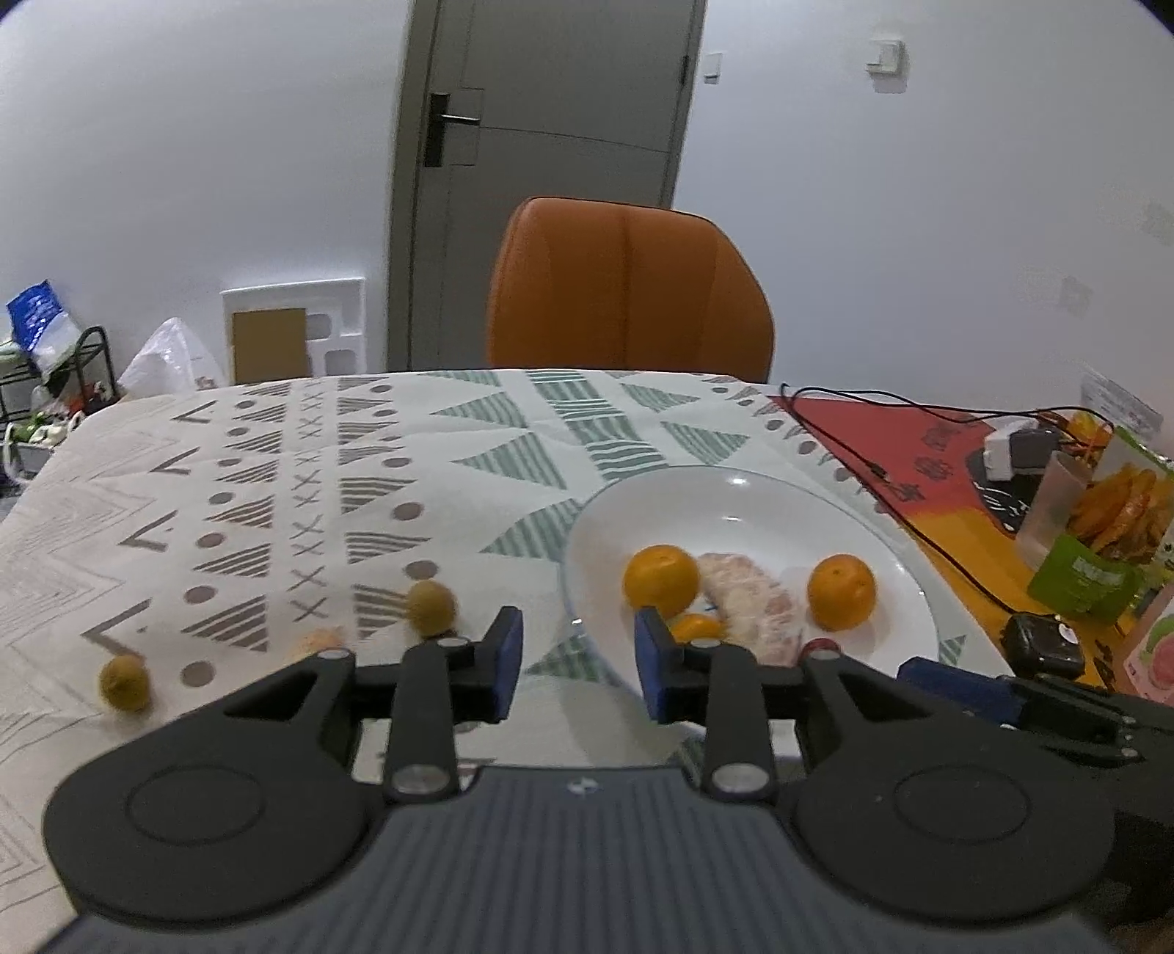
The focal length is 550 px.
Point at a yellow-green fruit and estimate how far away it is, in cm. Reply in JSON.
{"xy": [430, 601], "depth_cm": 24.8}
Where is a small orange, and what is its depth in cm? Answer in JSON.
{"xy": [841, 588], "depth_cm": 27.0}
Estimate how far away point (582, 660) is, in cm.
25.2
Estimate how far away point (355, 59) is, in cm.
108.2
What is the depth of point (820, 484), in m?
0.413
